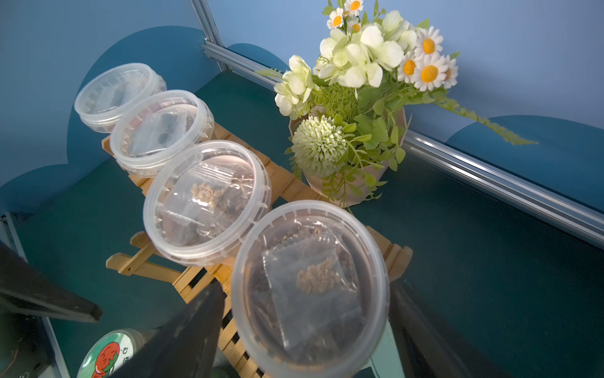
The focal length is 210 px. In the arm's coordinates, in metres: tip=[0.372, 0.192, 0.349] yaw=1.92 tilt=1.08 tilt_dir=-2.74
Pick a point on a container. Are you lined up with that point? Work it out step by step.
Container: at (311, 289)
Where the gripper would land if it went straight down: (303, 298)
Offset right in the picture ≈ 0.004 m
Offset up in the picture ≈ 0.003 m
Picture right, in the arm's axes = (cos(yaw), sin(yaw)) = (cos(1.92), sin(1.92)) = (-0.342, 0.940)
Picture up, in the arm's axes = (-sin(yaw), cos(yaw)) = (-0.940, -0.342)
Move = offset right × picture right + offset up × picture up = 0.004 × (-0.342, 0.940) + 0.003 × (-0.940, -0.342) = (-0.004, 0.003) m
Goal = tip + move = (0.372, 0.192) + (-0.004, 0.003) = (0.368, 0.195) m
Length of the move = √((-0.004)² + 0.003²) = 0.005 m
Lined up (within 0.02 m)? 0.005 < 0.02, so yes
